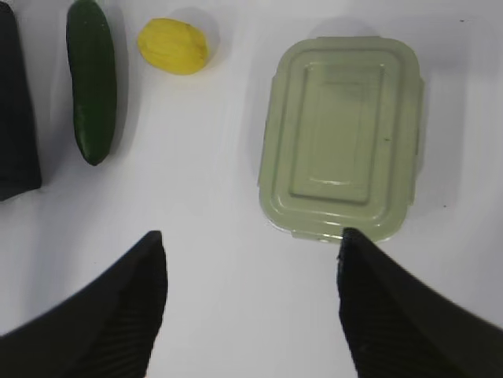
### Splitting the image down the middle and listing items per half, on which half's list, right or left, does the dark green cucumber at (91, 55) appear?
left

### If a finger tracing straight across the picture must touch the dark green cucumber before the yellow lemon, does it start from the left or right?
left

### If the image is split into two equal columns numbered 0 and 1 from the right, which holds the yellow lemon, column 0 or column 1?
column 1

